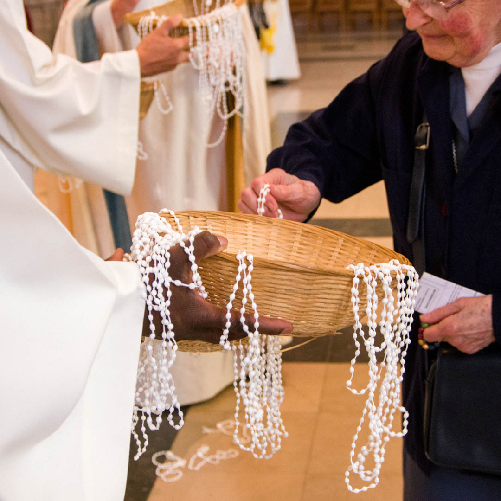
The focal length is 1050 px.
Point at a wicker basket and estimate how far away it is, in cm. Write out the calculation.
Position in the image: (287, 267)
Endpoints: (163, 215), (381, 293)
Apparent size = sqrt((381 - 163)^2 + (293 - 215)^2) = 232 px
Actual size ≈ 31.0 cm
Distance = focal length * actual size / apparent size = 1050 * 31.0 / 232 = 140.3 cm
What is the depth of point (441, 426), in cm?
167.0
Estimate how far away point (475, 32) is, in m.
1.563
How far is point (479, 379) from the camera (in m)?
1.661
